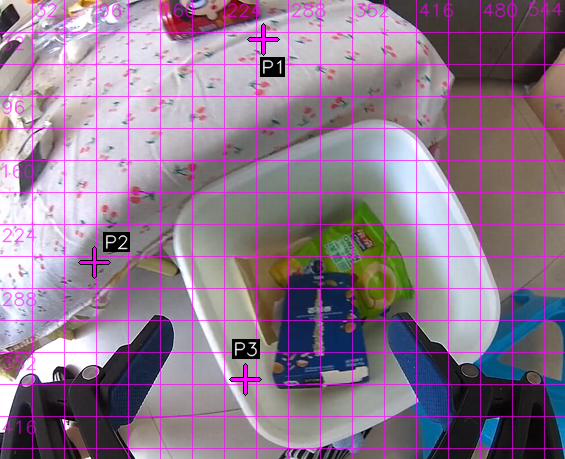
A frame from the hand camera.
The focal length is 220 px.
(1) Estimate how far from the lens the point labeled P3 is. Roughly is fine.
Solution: approximately 0.17 metres
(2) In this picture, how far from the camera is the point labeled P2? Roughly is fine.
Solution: approximately 0.15 metres
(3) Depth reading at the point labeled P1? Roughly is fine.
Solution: approximately 0.15 metres
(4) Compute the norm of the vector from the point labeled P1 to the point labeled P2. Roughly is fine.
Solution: approximately 0.22 metres
